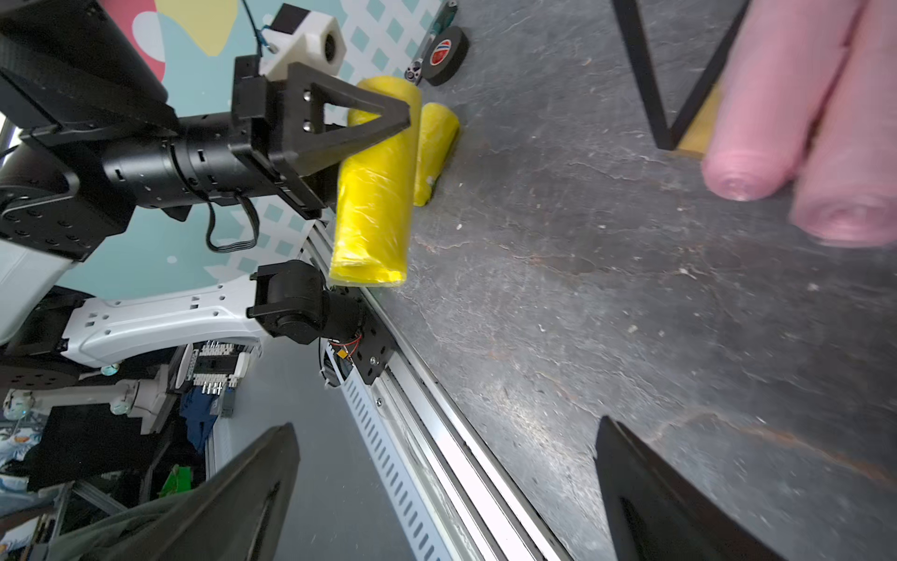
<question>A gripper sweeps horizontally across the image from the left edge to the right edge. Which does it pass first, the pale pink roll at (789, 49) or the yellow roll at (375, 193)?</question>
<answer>the yellow roll</answer>
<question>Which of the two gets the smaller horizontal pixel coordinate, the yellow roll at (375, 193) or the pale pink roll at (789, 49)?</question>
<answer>the yellow roll</answer>
